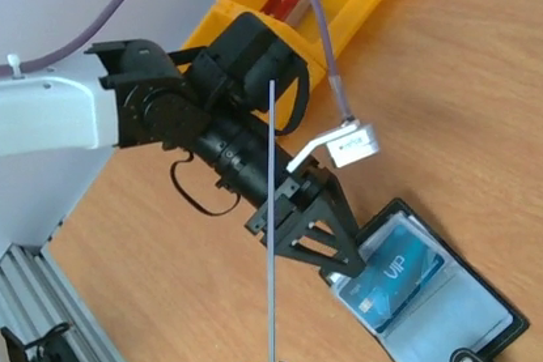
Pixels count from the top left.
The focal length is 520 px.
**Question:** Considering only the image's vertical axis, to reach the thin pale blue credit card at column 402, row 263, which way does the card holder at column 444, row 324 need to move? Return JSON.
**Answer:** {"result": "up"}

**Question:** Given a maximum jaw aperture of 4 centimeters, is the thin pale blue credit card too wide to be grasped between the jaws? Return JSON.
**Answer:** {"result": true}

